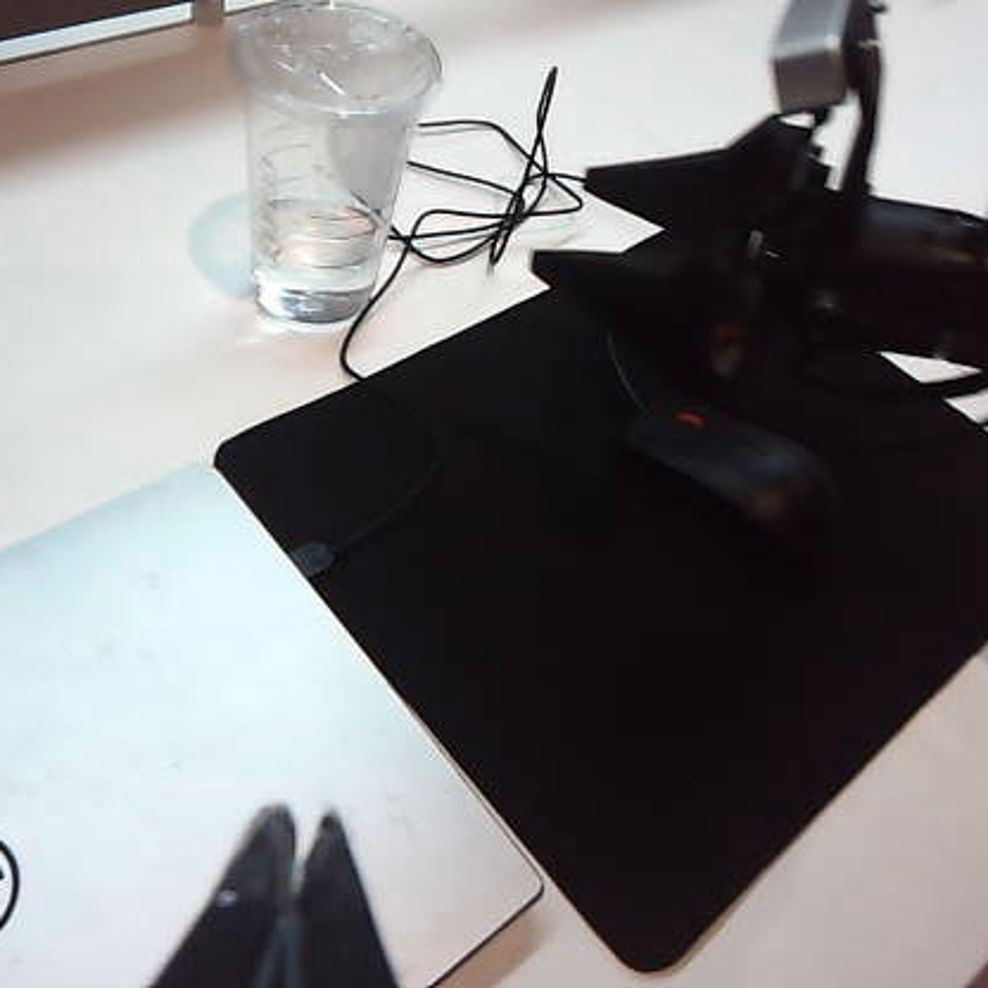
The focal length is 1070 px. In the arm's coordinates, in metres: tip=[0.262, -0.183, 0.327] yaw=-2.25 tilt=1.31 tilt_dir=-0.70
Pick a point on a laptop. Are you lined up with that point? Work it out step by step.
Laptop: at (34, 751)
Going straight down, the gripper lands: below the picture
Gap right in the picture ≈ -0.098 m
Gap up in the picture ≈ 0.152 m
Picture right, in the arm's axes = (cos(yaw), sin(yaw)) = (cos(-2.25), sin(-2.25)) = (-0.628, -0.778)
Picture up, in the arm's axes = (-sin(yaw), cos(yaw)) = (0.778, -0.628)
Move = gap right * picture right + gap up * picture up = -0.098 * (-0.628, -0.778) + 0.152 * (0.778, -0.628) = (0.180, -0.019) m
New position = tip + move = (0.262, -0.183) + (0.180, -0.019) = (0.442, -0.202) m
Length of the move = sqrt(0.180^2 + (-0.019)^2) = 0.181 m
Lined up (within 0.02 m)? 0.181 >= 0.02, so no
